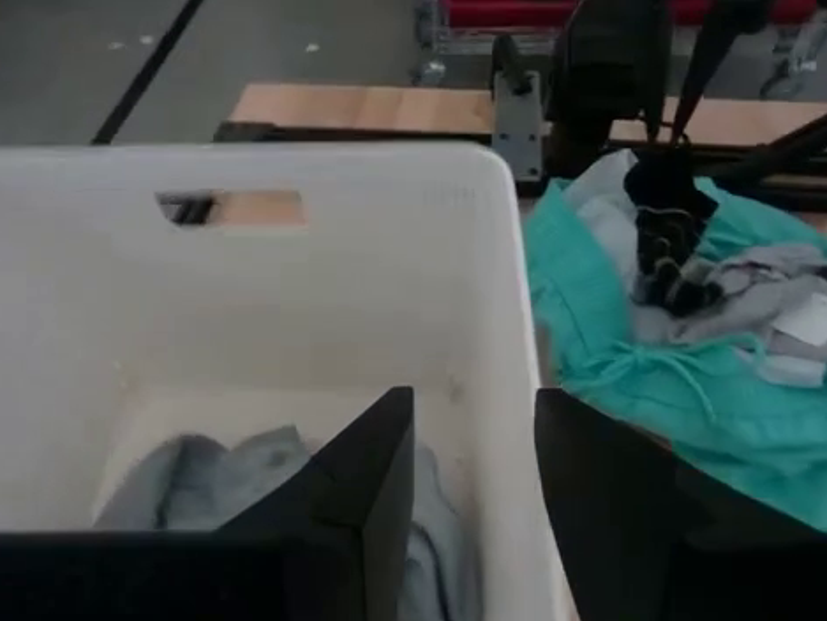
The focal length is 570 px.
Sideways adjustment for the grey garment located at x=210, y=487 in centimetres?
left 14.4 centimeters

In the image, to point at the grey garment located at x=210, y=487, up or down for the end effector?
down

Give the along-axis distance from the fingertip plane to the grey garment located at x=210, y=487. [centimetres]
19.6 centimeters

